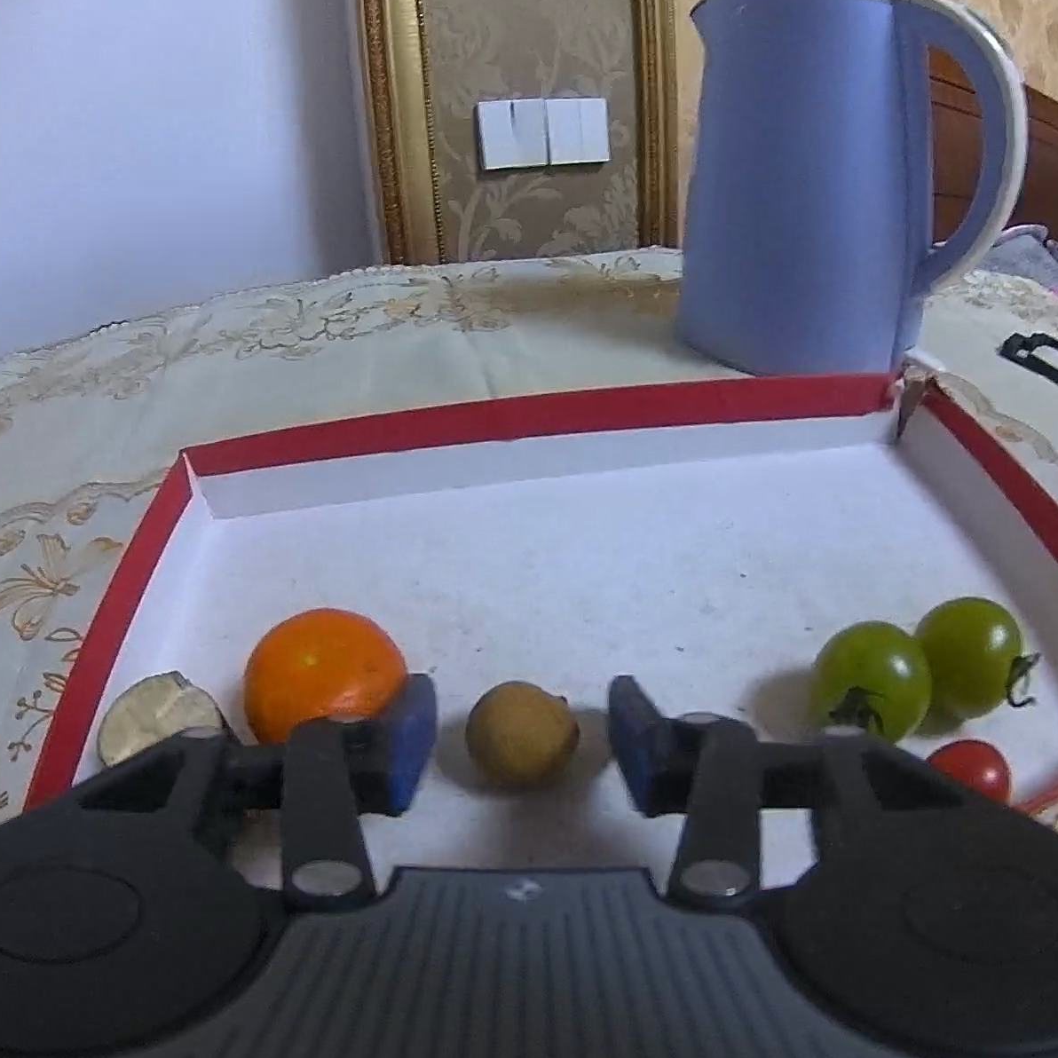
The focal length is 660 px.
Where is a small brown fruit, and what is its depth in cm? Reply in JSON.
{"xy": [522, 745], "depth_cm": 14.5}
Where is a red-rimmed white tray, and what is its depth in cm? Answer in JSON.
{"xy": [541, 410], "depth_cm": 24.8}
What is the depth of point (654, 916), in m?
0.06
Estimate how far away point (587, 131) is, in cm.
73.1
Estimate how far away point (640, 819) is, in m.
0.15
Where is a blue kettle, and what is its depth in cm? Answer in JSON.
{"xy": [817, 179], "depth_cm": 27.1}
